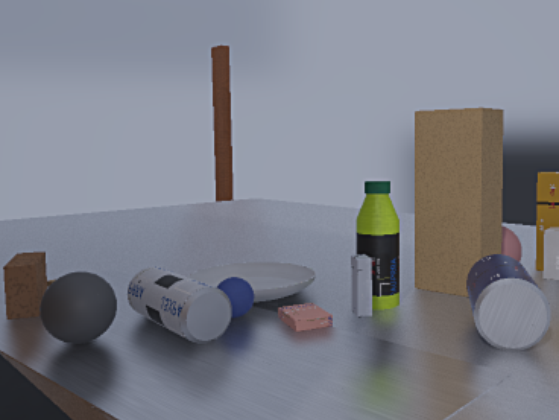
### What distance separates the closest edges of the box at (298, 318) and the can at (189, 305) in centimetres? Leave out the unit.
6.1

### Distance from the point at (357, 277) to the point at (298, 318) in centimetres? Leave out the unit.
8.3

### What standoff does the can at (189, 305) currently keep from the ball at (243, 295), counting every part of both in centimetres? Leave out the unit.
1.5

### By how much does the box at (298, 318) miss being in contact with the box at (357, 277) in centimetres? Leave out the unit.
3.9

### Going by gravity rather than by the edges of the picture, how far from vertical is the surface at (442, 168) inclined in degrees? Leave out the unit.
0

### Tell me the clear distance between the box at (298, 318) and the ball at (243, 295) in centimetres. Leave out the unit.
2.8

